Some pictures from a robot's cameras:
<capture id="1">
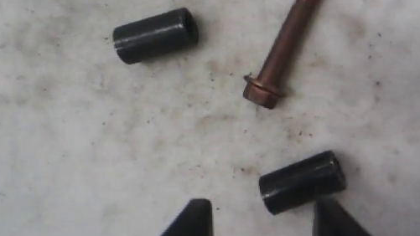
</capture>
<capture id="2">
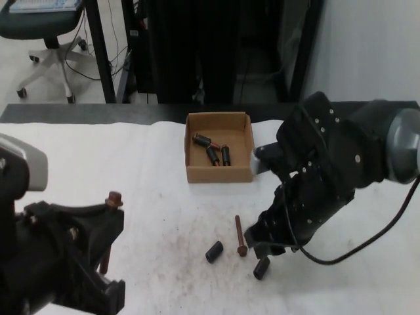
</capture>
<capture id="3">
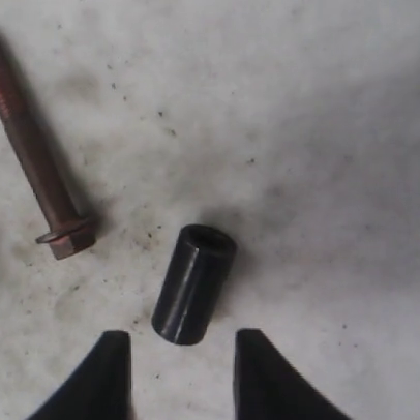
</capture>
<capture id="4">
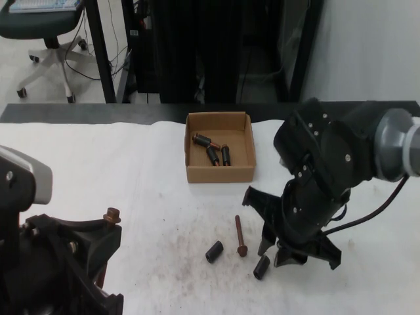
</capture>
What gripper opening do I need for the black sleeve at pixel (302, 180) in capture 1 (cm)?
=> 1.7 centimetres
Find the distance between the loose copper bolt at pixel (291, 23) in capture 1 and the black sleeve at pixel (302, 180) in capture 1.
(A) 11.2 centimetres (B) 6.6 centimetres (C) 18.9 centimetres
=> (B) 6.6 centimetres
